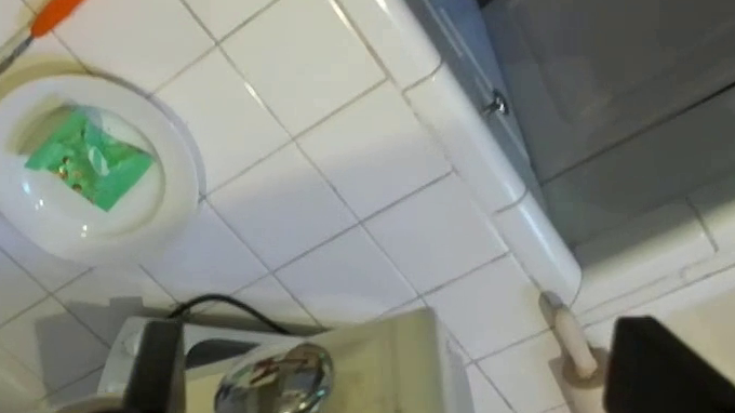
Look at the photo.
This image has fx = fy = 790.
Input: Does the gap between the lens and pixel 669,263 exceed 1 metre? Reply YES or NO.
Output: NO.
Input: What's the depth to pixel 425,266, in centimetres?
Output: 80.8 centimetres.
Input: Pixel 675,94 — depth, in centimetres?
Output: 100.2 centimetres.
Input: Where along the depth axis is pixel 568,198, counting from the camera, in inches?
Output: 37.1 inches.
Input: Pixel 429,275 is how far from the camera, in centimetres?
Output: 81.6 centimetres.
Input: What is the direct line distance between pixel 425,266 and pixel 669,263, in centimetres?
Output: 23.0 centimetres.
